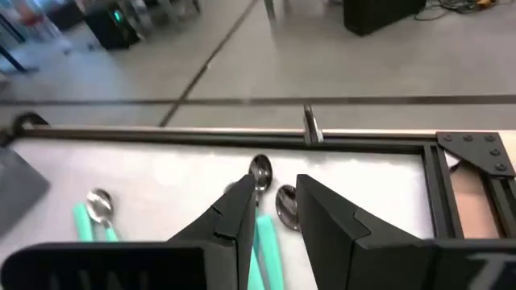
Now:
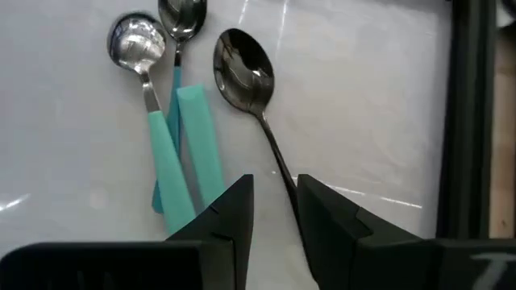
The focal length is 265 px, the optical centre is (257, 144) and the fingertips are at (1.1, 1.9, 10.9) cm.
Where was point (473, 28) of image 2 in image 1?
[430, 166]
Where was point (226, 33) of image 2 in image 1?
[281, 187]
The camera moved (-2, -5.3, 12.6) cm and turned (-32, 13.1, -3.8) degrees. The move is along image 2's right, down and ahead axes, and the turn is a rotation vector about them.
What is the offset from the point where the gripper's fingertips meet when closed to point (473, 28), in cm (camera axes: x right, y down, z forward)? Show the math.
Match in image 1: (430, 166)
Lens distortion: small
With the camera's turn undone = (430, 166) rotated by (32, -13.1, 3.8) degrees = (368, 24)
Disparity in x = 368 − 473 = -105 px
Pixels from centre = 368 − 257 = 111 px
Depth = (focal length × move right − pixels from centre × move ahead) ÷ disparity = (265 × (-2) − 111 × 12.6) ÷ (-105) = (-530 − 1398.6) ÷ (-105) = -1928.6 ÷ (-105) = 18.4 cm
Right of the camera ≈ 15.3 cm
Down from the camera ≈ -8.2 cm
From the fingertips = (right, down, depth) − fingertips = (15.3, -8.2, 18.4) − (1.1, 1.9, 10.9) = (14.2, -10.1, 7.5) cm
Between the fingers? no
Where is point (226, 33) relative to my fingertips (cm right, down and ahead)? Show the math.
Match in image 1: (281, 187)
Lens distortion: small
With the camera's turn undone = (281, 187) rotated by (32, -13.1, 3.8) degrees = (220, 31)
Disparity in x = 220 − 226 = -6 px, too small to triangulate
Depth by eye ≈ 17.9 cm
Right of the camera = (x − centre x) × depth ÷ focal length = (226 − 257) × 17.9 ÷ 265 = -2.1 cm
Down from the camera = (y − centre y) × depth ÷ focal length = (33 − 144) × 17.9 ÷ 265 = -7.5 cm
From the fingertips = (right, down, depth) − fingertips = (-2.1, -7.5, 17.9) − (1.1, 1.9, 10.9) = (-3.2, -9.4, 7.0) cm
Between the fingers? no
